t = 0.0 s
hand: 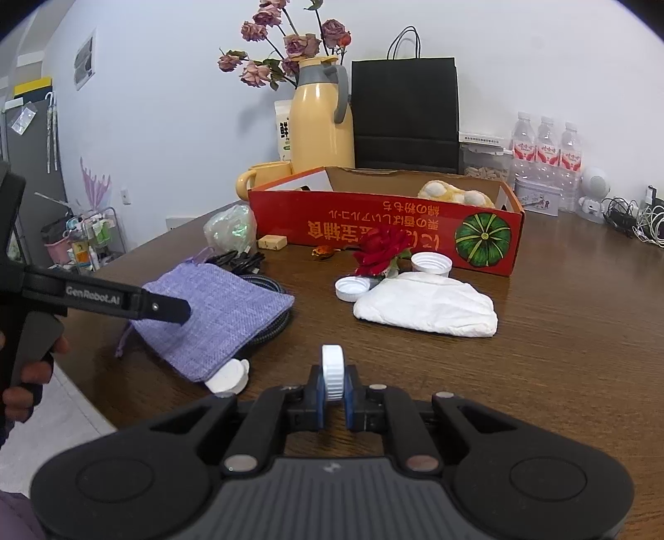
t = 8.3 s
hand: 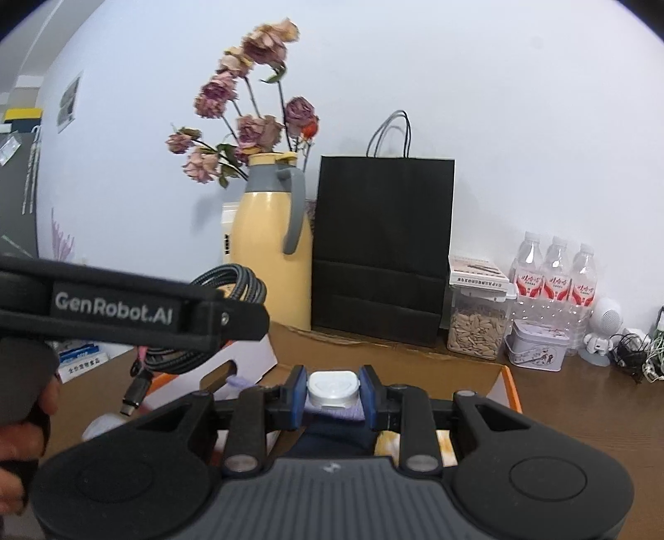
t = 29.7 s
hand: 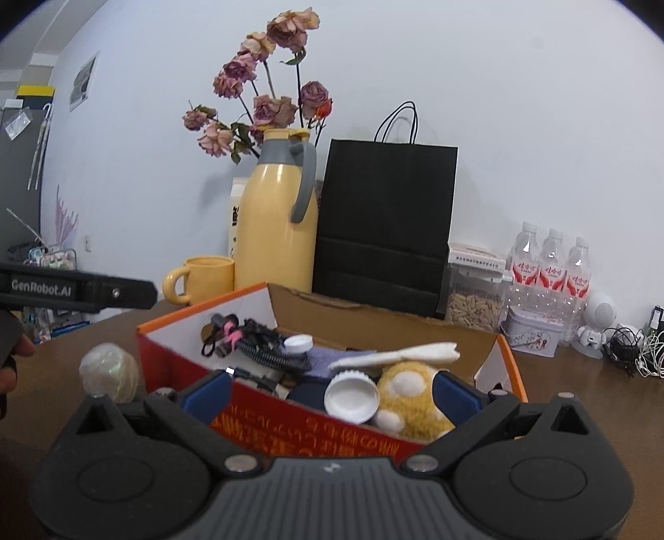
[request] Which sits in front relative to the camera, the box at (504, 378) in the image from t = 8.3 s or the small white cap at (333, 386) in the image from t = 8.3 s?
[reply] small white cap
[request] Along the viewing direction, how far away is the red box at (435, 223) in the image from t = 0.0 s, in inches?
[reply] 11.6
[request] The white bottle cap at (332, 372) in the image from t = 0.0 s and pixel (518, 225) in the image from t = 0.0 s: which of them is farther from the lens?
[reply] pixel (518, 225) in the image from t = 0.0 s
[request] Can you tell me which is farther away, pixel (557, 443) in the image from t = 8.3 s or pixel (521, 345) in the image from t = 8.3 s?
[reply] pixel (521, 345) in the image from t = 8.3 s
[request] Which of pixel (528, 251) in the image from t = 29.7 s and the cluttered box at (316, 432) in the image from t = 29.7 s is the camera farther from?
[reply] pixel (528, 251) in the image from t = 29.7 s
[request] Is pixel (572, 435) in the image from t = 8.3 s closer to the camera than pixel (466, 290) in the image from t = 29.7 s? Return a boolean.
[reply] True
